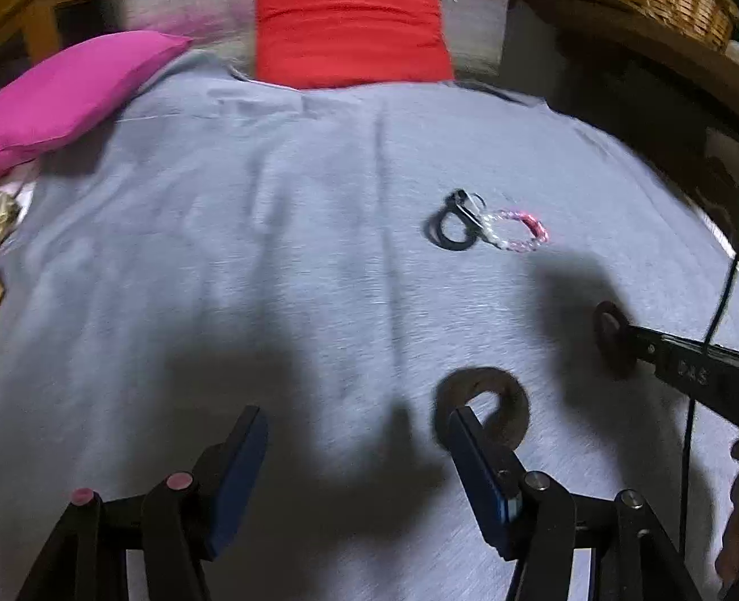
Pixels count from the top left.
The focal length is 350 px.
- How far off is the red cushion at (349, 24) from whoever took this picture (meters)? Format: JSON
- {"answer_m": 0.537}
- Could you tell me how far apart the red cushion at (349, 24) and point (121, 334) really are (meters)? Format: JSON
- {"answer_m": 0.685}
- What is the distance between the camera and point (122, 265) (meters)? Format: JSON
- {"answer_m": 0.226}
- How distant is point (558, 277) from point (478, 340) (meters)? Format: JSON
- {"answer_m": 0.087}
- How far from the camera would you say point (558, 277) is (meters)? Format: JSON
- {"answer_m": 0.214}
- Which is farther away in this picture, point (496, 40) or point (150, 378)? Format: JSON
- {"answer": "point (496, 40)"}
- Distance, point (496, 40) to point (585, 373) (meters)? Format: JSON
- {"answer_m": 0.898}
